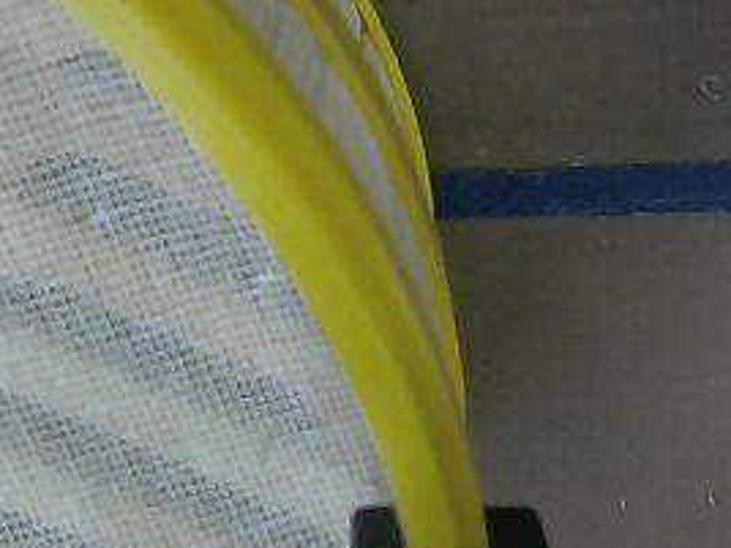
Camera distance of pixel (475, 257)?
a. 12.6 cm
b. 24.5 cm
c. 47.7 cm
b.
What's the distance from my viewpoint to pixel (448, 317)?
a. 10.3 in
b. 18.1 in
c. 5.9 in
c.
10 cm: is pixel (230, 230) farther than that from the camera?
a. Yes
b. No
a.
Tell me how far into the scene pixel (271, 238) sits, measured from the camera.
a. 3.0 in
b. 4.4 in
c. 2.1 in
b.
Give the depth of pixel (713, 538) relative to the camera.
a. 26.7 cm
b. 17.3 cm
a.
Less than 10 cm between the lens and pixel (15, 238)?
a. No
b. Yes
a.
